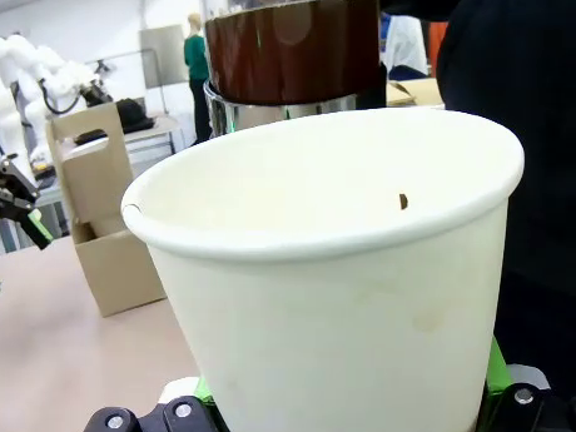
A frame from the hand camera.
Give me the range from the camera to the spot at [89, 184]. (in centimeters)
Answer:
Approximately 53.1 cm.
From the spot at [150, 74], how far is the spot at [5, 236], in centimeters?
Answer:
Approximately 425.2 cm.
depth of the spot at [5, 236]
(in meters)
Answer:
Approximately 2.168 m.
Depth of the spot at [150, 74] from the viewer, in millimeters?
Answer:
Approximately 5886 mm.
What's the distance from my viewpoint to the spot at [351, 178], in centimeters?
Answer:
Approximately 13.4 cm.
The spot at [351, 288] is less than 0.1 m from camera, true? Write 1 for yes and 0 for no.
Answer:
1
